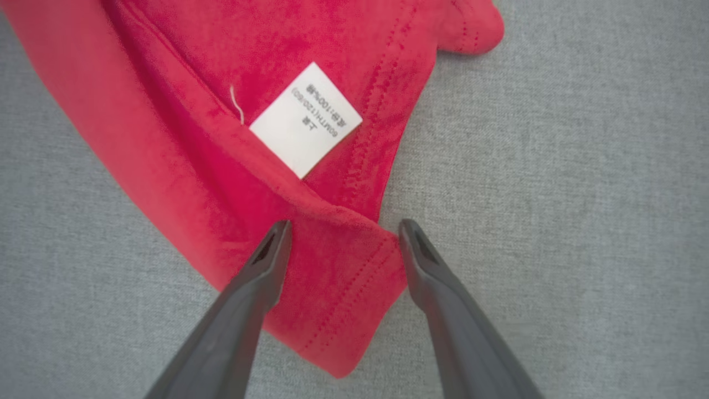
What's the camera's distance to the white care label near (305, 119), in cm? 9.6 centimetres
How far is the spot at (153, 62) from me, looking through this camera, in cm? 10.0 centimetres
For this image, determine the depth of the spot at (175, 286). Report lengths in cm. 11.3 centimetres
Between the white care label near (305, 119) and the spot at (99, 216), what's the distance, in cm? 10.3 centimetres
